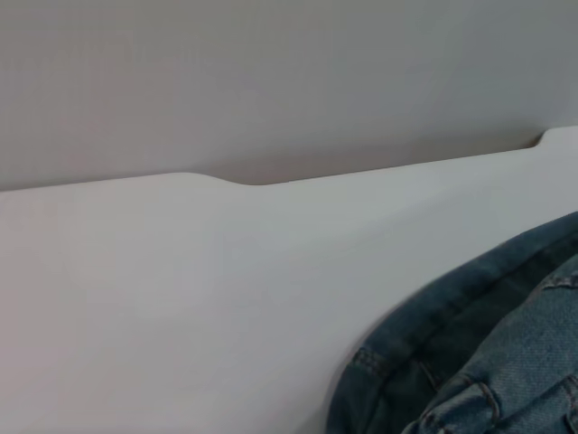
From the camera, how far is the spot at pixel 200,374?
Depth: 291mm.

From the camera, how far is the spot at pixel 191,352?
Depth: 300mm.

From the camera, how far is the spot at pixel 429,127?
Depth: 496mm.

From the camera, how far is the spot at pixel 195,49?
Depth: 342mm.

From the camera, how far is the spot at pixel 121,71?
Depth: 334mm.

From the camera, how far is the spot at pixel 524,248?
Depth: 425mm.

